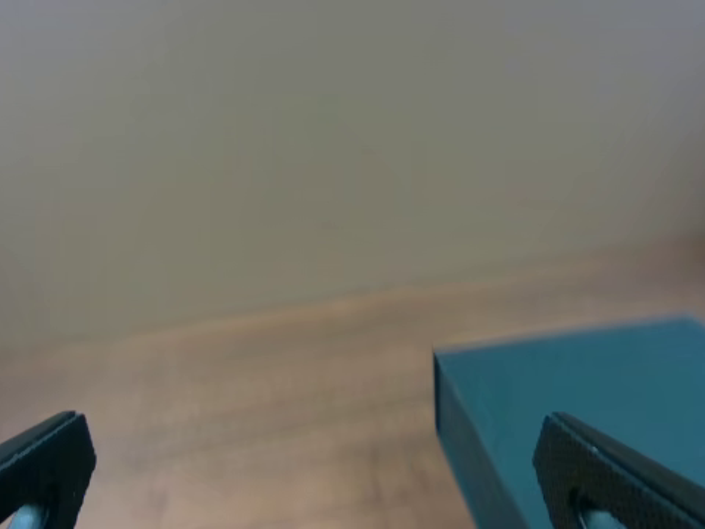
Find the distance between the spot at pixel <695, 369> and the camera. [centimeters]
32.1
Find the distance between the spot at pixel <555, 202> and the camera. [centimeters]
67.5
Find the distance between the spot at pixel <100, 146> and the camera. [centimeters]
52.5
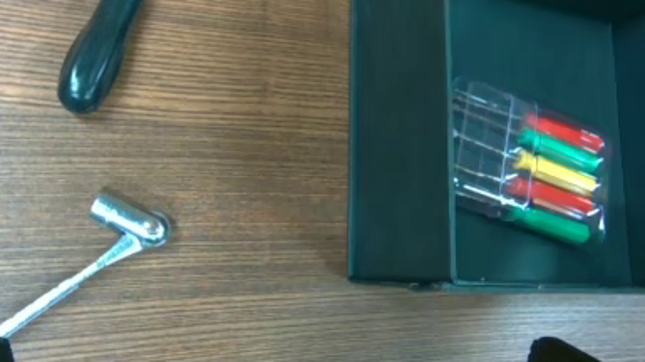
Find the distance between the spot at pixel <639, 198> and the camera. [centimeters]
35.7
Find the distance between the spot at pixel <19, 342> and the camera. [centimeters]
21.4
Find the distance between the spot at pixel <153, 352> and the camera. [centimeters]
23.5
